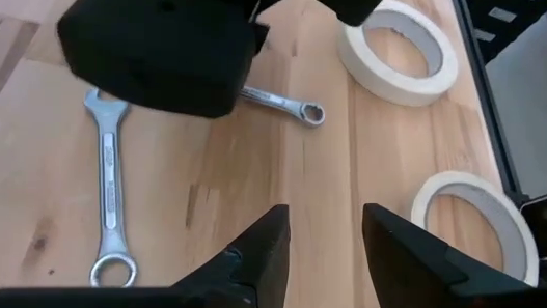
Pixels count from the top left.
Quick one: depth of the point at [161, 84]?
120 mm
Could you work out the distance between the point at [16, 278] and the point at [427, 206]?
231 mm
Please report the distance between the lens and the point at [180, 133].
220 mm
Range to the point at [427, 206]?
217 mm
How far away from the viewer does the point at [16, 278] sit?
164 mm
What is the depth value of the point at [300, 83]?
265 mm
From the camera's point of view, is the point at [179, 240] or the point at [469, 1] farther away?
The point at [469, 1]
